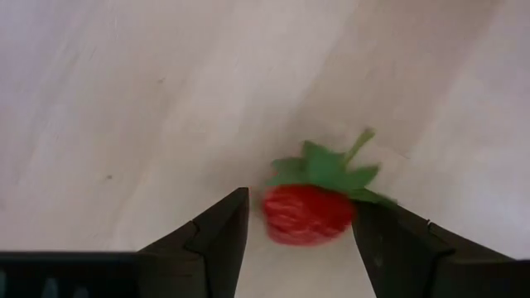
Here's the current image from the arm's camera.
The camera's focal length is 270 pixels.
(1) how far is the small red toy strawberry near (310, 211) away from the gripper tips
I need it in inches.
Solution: 0.7 inches.
